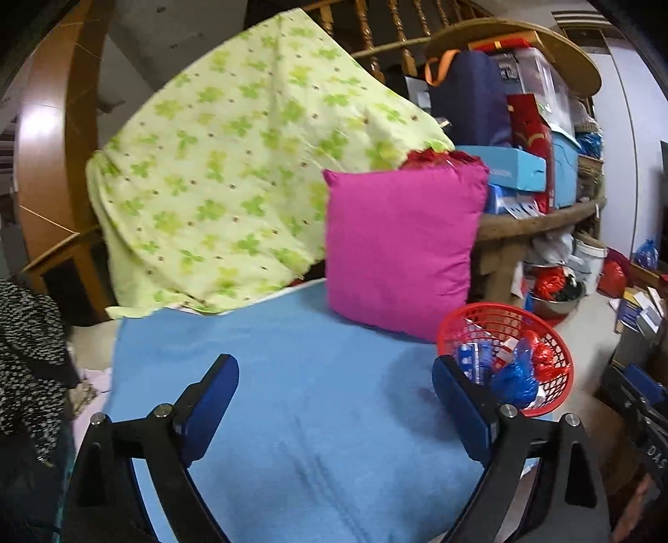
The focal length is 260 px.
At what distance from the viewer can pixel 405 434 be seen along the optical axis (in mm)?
353

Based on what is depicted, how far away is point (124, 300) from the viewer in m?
0.887

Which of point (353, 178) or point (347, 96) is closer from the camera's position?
point (353, 178)

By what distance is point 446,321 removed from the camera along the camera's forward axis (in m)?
0.380

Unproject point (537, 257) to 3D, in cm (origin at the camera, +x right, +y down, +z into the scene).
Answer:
(104.9, -15.5, 100.5)

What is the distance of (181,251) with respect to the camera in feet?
2.915

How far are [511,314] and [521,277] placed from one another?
1.768 ft

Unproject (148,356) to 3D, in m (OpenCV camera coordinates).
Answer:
(-0.530, 0.198, 0.579)

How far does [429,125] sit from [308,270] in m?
0.702

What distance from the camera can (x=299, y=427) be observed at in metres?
0.390

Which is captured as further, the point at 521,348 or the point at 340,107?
the point at 340,107

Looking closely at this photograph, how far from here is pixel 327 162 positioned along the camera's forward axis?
766 millimetres

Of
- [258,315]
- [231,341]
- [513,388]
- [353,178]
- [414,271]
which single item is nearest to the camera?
[513,388]

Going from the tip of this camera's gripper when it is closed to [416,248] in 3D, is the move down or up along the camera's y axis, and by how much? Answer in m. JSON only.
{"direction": "up", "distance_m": 0.108}

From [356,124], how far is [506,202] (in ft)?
1.635

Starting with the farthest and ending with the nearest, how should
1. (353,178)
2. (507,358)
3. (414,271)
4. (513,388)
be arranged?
(353,178) > (414,271) > (507,358) > (513,388)

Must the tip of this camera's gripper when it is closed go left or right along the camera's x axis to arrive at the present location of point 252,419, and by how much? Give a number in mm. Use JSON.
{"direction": "left", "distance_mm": 149}

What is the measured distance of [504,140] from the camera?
23.10 inches

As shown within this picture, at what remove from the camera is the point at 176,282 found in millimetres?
852

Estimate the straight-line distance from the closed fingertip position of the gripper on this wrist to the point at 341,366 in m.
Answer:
0.409

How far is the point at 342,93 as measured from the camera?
2.298 feet

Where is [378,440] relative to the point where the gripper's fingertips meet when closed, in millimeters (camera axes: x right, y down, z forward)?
(71, 206, 221)

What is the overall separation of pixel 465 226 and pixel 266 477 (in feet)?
1.766

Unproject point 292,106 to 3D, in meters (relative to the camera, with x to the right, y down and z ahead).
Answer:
(-0.148, -0.654, 0.755)

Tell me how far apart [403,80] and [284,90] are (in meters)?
0.846

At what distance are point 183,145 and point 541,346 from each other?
1290 mm

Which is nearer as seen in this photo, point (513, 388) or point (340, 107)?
point (513, 388)
